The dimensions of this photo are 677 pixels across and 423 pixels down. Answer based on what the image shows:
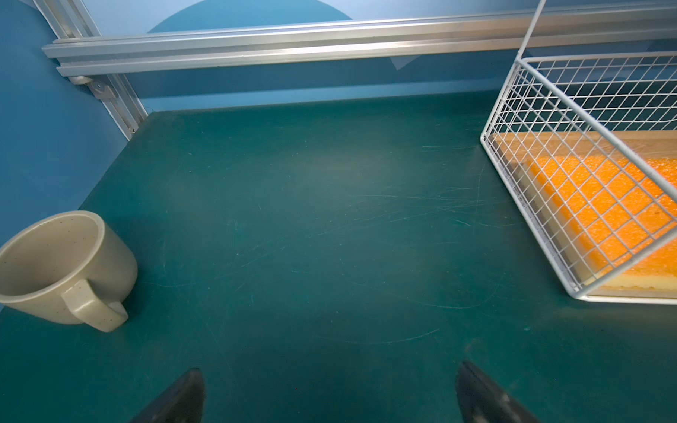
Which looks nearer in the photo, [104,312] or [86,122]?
[104,312]

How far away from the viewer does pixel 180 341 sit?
0.168 metres

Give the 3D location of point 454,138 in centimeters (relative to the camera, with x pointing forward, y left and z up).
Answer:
(33.3, -14.6, 8.4)

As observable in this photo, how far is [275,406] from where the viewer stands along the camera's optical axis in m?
0.143

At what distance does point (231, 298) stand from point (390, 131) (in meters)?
0.274

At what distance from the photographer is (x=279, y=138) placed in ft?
1.127

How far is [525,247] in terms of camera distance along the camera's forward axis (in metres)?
0.218

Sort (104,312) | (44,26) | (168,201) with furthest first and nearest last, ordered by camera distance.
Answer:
(44,26), (168,201), (104,312)

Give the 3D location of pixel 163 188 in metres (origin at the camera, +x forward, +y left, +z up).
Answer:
(0.279, 0.200, 0.024)

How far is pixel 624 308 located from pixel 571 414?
0.092m

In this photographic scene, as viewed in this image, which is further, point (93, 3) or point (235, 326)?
point (93, 3)

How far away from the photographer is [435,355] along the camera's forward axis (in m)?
0.163

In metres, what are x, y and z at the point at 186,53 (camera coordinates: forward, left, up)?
(0.318, 0.190, 0.181)

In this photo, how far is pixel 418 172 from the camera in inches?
11.37

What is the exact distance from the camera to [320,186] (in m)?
0.276

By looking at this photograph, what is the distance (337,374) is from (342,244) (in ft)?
0.321

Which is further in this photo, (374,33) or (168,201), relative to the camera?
(374,33)

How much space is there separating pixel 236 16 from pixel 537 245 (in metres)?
0.422

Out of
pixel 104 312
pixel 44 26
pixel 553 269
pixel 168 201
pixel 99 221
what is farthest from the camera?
pixel 44 26

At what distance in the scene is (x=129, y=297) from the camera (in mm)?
190

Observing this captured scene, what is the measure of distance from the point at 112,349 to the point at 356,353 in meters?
0.173

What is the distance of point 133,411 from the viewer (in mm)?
140

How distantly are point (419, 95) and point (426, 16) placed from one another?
9.2cm
